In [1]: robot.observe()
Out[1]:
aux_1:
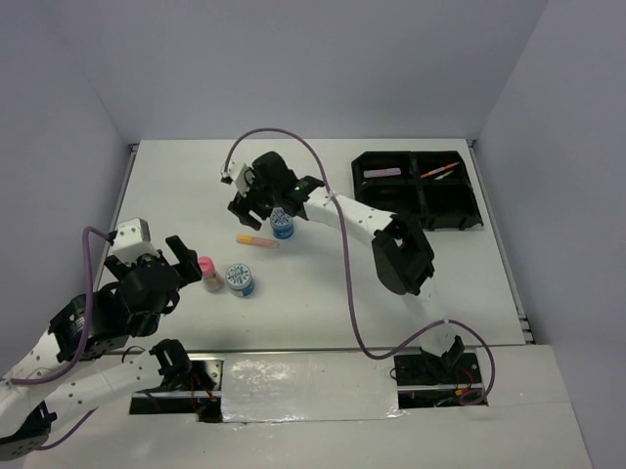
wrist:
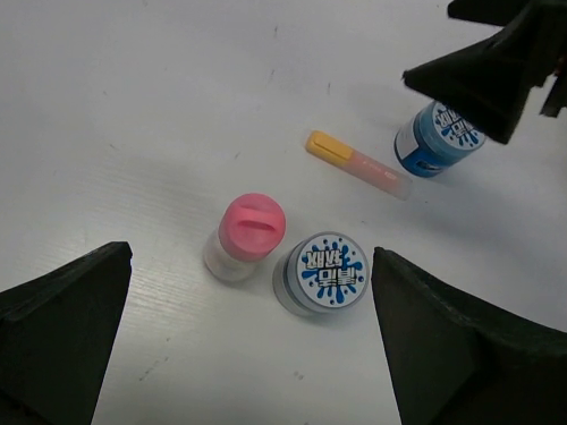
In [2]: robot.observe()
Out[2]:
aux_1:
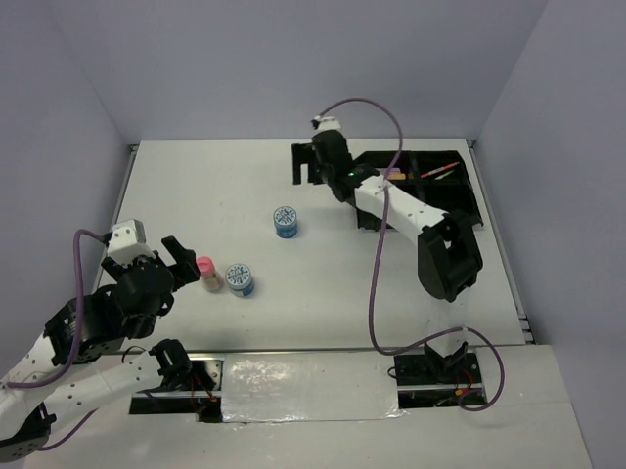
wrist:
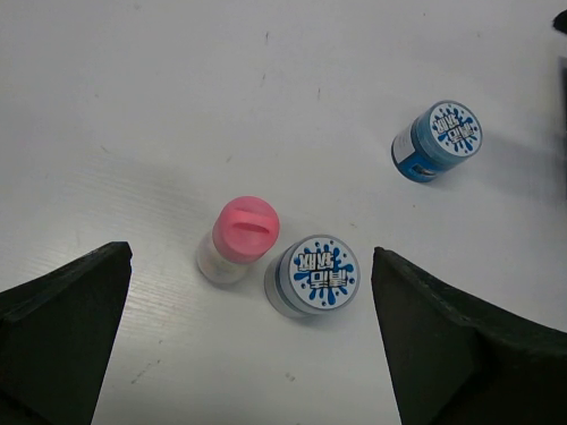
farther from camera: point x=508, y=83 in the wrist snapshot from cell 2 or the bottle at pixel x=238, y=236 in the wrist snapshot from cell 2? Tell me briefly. Point x=508, y=83 in the wrist snapshot from cell 2.
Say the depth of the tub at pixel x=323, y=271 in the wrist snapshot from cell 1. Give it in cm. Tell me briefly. 35.1 centimetres or so.
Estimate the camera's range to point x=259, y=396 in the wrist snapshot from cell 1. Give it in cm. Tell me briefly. Estimated at 37.8 centimetres.
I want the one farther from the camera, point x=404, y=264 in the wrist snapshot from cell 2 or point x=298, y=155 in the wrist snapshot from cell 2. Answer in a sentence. It's point x=298, y=155 in the wrist snapshot from cell 2.
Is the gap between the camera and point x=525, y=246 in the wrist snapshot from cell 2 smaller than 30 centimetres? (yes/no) No
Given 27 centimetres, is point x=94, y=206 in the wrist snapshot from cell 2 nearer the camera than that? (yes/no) No
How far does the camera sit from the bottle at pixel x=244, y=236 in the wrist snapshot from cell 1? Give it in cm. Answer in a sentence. It's roughly 28.6 centimetres from the lens.
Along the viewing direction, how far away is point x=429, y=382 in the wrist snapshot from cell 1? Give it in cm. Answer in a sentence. That's 9.7 centimetres.
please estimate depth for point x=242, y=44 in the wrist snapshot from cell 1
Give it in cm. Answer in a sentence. It's roughly 47.2 centimetres from the lens.
